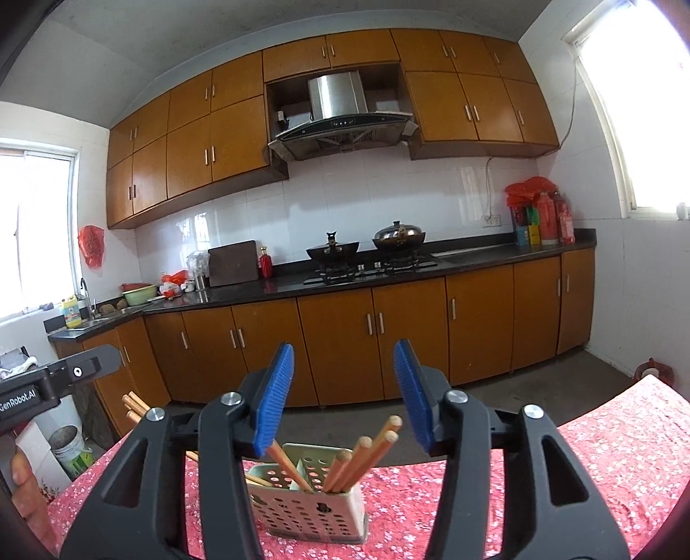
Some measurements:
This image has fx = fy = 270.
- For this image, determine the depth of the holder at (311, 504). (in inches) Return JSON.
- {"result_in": 7.4}
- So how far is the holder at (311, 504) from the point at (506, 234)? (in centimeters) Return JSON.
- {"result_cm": 208.0}
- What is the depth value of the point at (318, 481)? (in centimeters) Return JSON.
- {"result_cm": 22.8}
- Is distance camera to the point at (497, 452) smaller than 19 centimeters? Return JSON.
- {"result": false}
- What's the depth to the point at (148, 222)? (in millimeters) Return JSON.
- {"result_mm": 1930}
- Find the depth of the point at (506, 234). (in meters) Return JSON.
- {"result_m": 1.742}
